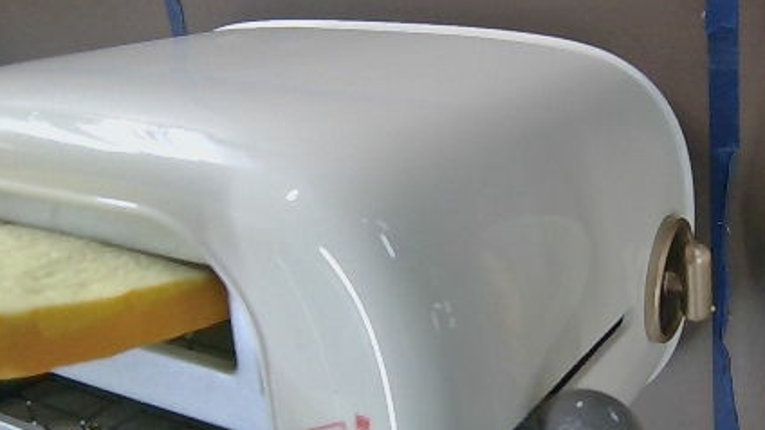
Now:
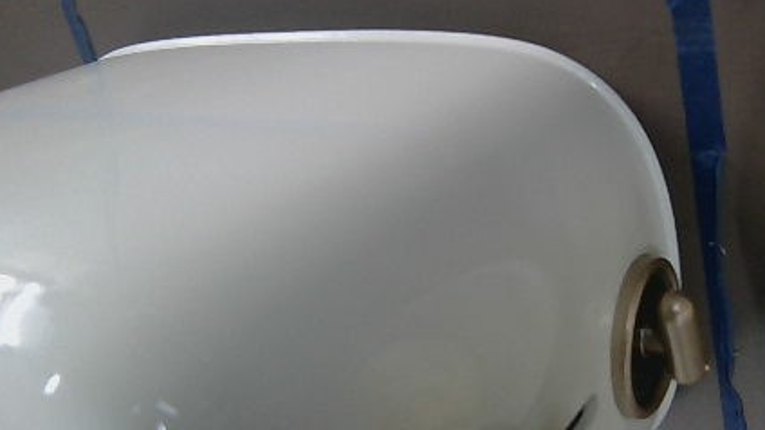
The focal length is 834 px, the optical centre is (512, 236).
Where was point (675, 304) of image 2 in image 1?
[696, 250]
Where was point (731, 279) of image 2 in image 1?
[732, 253]
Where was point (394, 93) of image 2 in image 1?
[508, 68]
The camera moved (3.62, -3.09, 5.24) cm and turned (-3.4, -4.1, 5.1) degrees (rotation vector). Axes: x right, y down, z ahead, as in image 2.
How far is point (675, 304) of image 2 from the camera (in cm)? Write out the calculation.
Same point in image 1: (696, 250)
Lens distortion: small
Without the rotation = (696, 250) rotated by (3.4, 4.1, -5.1) degrees = (758, 181)
Disparity in y = 181 - 304 = -123 px
Pixels from centre = 181 - 236 = -55 px
Depth = (focal length × move down - pixels from centre × move ahead) / disparity = (834 × (-3.09) - (-55) × 5.24) / (-123) = (-2577.06 - (-288.2)) / (-123) = -2288.86 / (-123) = 18.6 cm
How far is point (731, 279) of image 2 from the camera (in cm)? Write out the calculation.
Same point in image 1: (732, 253)
Lens distortion: small
Without the rotation = (732, 253) rotated by (3.4, 4.1, -5.1) degrees = (796, 181)
Disparity in y = 181 - 279 = -98 px
Pixels from centre = 181 - 236 = -55 px
Depth = (focal length × move down - pixels from centre × move ahead) / disparity = (834 × (-3.09) - (-55) × 5.24) / (-98) = (-2577.06 - (-288.2)) / (-98) = -2288.86 / (-98) = 23.4 cm
